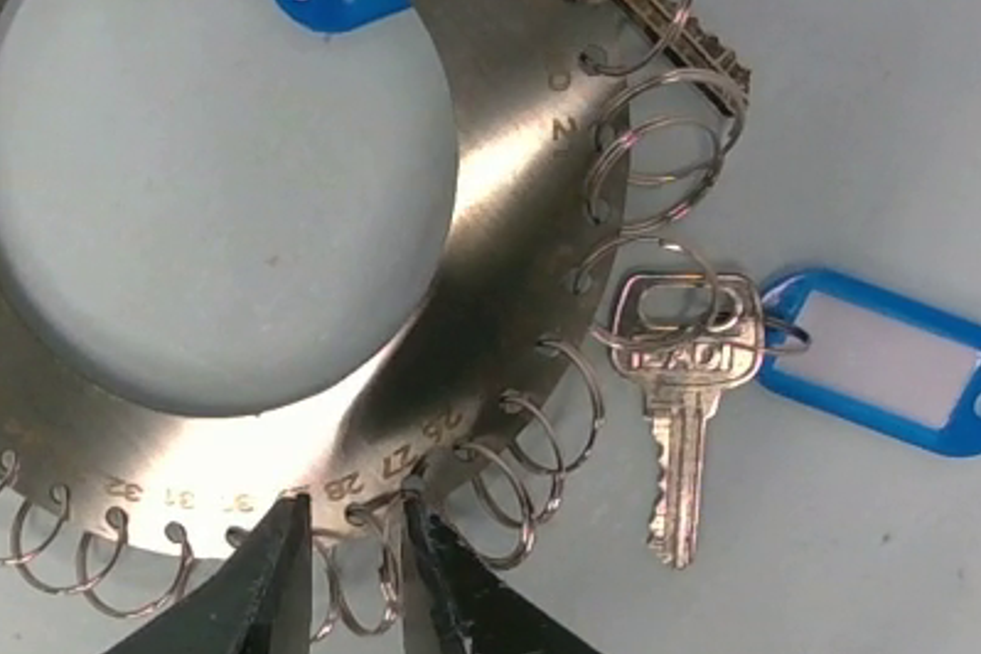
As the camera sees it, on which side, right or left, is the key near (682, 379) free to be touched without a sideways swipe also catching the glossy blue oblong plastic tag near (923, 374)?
Left.
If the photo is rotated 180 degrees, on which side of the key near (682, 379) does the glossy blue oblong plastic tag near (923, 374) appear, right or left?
Left.
